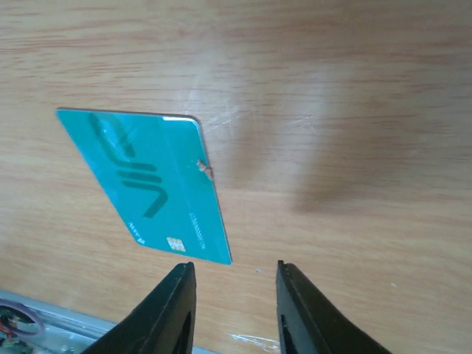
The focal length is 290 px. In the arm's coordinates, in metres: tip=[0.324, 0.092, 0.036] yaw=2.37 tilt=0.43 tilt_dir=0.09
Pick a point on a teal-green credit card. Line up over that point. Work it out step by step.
Teal-green credit card: at (146, 158)
Going straight down, the gripper lands at: (255, 216)
Offset right in the picture ≈ -0.041 m
Offset up in the picture ≈ 0.021 m
Picture right, in the arm's axes = (cos(yaw), sin(yaw)) = (cos(2.37), sin(2.37)) = (-0.717, 0.697)
Picture up, in the arm's axes = (-sin(yaw), cos(yaw)) = (-0.697, -0.717)
Move = offset right * picture right + offset up * picture up = -0.041 * (-0.717, 0.697) + 0.021 * (-0.697, -0.717) = (0.015, -0.044) m
New position = tip + move = (0.324, 0.092) + (0.015, -0.044) = (0.339, 0.048) m
Length of the move = sqrt(0.015^2 + (-0.044)^2) = 0.046 m
Lined up before the move (within 0.02 m)? 0.046 >= 0.02, so no
